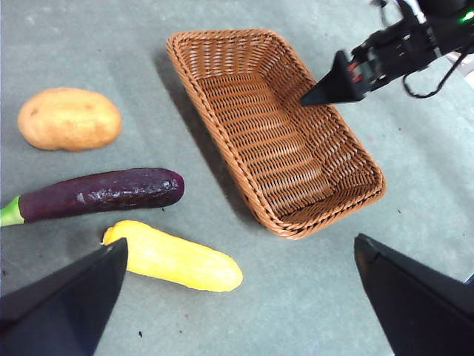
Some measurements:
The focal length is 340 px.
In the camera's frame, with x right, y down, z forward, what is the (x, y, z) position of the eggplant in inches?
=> [-4.1, 0.4, 12.9]
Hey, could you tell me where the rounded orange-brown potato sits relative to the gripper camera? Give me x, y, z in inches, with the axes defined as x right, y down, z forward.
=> [-6.5, -2.2, 12.8]
